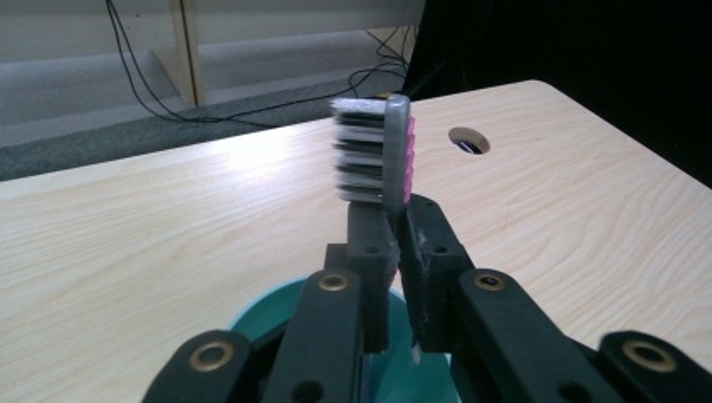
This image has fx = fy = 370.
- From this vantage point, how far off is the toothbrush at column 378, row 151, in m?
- 0.096 m
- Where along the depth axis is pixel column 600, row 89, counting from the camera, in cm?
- 99.6 cm
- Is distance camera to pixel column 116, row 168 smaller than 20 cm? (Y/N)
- N
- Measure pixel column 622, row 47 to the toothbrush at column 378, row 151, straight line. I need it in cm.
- 113.9 cm
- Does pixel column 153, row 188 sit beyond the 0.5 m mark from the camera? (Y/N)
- N
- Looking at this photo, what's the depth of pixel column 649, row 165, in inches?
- 17.9 in
